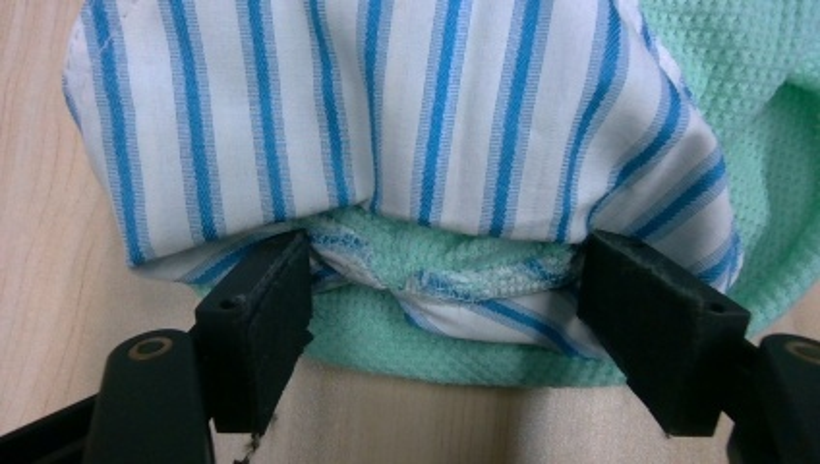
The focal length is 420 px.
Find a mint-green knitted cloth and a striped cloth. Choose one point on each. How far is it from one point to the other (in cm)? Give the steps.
Mint-green knitted cloth: pixel (741, 43), depth ~ 9.7 cm
Striped cloth: pixel (476, 118), depth ~ 8.8 cm
Difference in the image plane ~ 6.6 cm
Depth difference = 9.7 - 8.8 = 0.9 cm
Distance = sqrt(difference in the image plane**2 + depth difference**2) = sqrt(6.6**2 + 0.9**2) = 6.7 cm
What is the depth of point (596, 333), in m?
0.087
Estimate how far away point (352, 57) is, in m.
0.075
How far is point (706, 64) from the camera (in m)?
0.099
